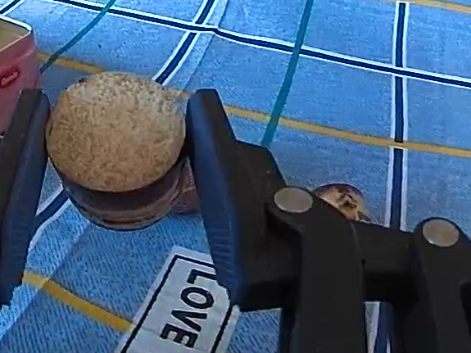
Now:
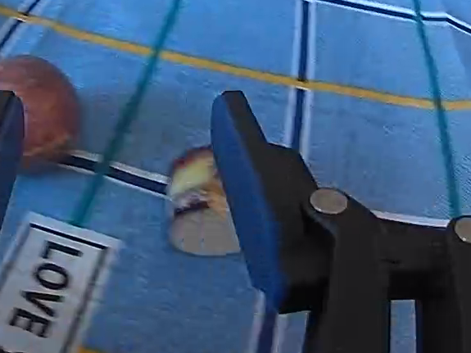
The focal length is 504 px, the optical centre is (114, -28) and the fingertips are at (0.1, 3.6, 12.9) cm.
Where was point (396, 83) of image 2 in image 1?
out of view
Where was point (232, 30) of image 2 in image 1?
[337, 101]
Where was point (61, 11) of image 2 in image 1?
[187, 83]
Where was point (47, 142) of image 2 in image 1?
[183, 188]
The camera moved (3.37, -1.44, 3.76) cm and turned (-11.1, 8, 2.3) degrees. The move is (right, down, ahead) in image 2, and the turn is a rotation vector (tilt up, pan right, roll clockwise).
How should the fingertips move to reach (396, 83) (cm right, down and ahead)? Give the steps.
Match in image 1: out of view, so can't triangulate
Depth ≈ 23.3 cm
Right of the camera ≈ 14.9 cm
Down from the camera ≈ 5.9 cm
From the fingertips = (right, down, depth) - fingertips = (14.9, 5.9, 23.3) - (0.1, 3.6, 12.9) = (14.8, 2.3, 10.4) cm
Would the fingertips close on that exact spot? no
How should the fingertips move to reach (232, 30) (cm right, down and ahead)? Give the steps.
Match in image 1: (337, 101)
Lens distortion: too large to triangulate
Depth ≈ 27.4 cm
Right of the camera ≈ 6.6 cm
Down from the camera ≈ 3.2 cm
From the fingertips = (right, down, depth) - fingertips = (6.6, 3.2, 27.4) - (0.1, 3.6, 12.9) = (6.5, -0.4, 14.5) cm
Would the fingertips close on that exact spot? no
